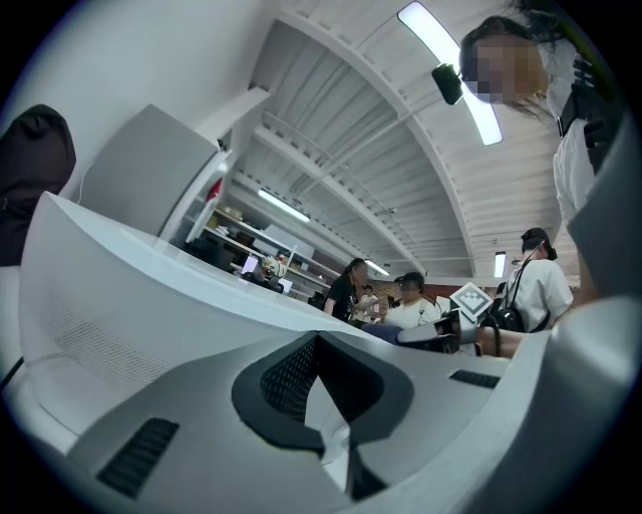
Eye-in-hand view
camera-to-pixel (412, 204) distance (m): 2.3
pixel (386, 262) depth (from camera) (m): 4.3
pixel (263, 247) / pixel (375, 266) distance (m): 3.2
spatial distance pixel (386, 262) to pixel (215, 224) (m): 4.5
